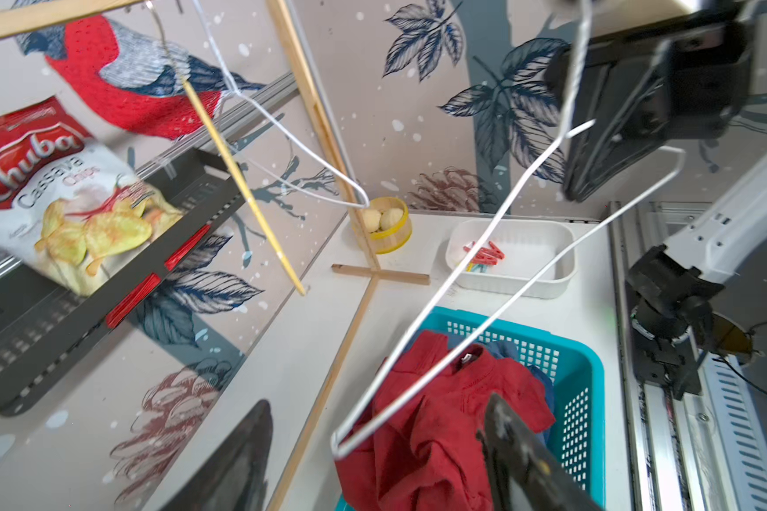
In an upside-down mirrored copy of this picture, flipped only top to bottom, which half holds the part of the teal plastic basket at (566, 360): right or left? right
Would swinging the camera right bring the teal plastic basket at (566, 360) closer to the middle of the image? yes
